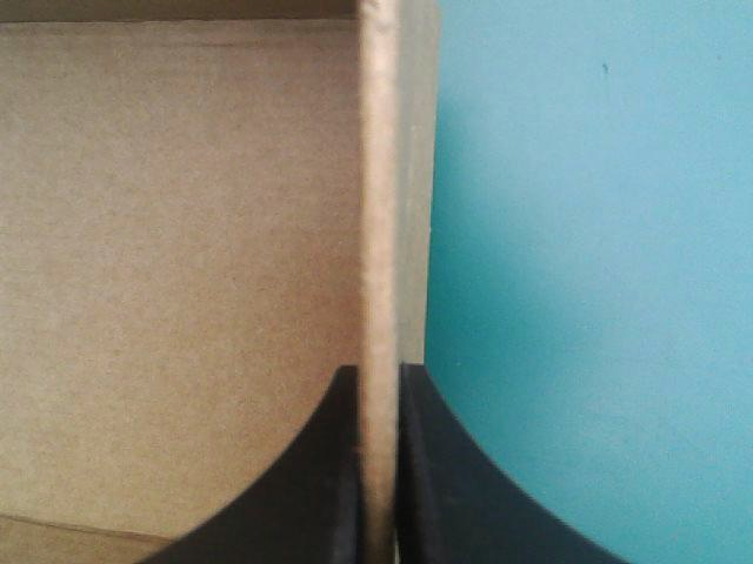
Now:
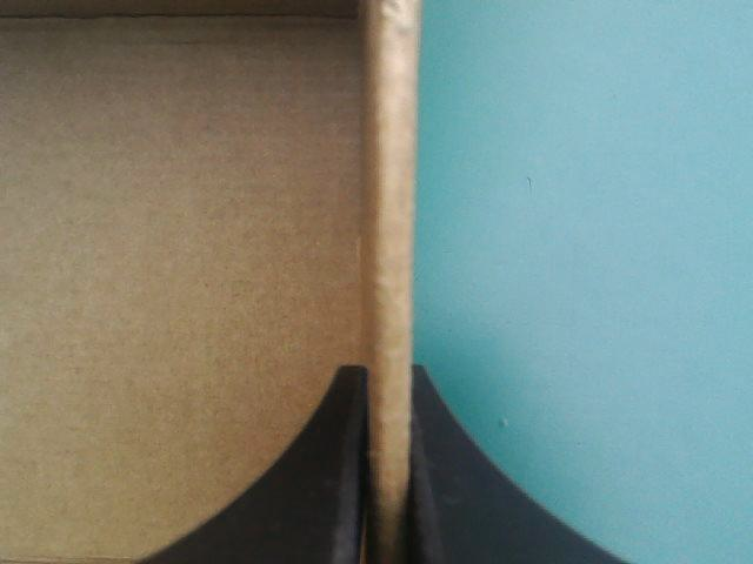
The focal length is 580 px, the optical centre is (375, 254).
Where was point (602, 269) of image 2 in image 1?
[730, 261]
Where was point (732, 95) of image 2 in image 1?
out of view
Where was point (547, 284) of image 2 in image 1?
[621, 287]
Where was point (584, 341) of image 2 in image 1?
[681, 394]
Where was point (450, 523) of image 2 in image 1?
on the gripper
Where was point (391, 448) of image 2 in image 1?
moved
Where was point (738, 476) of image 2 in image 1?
out of view
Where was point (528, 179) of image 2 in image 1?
[599, 70]
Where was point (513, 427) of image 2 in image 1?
hidden
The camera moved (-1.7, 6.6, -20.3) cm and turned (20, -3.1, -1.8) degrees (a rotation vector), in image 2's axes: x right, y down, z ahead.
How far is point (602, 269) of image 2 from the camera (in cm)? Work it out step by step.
In image 1: (730, 261)
Lens distortion: small
Without the rotation = (730, 261) rotated by (-20, 3.1, 1.8) degrees = (800, 491)
Disparity in y = 491 − 269 = 222 px
Pixels from centre = 491 − 254 = 237 px
Depth = (focal length × move down − pixels from centre × move ahead) / disparity = (580 × 6.6 − 237 × (-20.3)) / 222 = (3828 − (-4811.1)) / 222 = 8639.1 / 222 = 38.9 cm
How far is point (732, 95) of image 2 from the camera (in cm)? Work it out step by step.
In image 1: out of view, so can't triangulate
Depth ≈ 40.1 cm
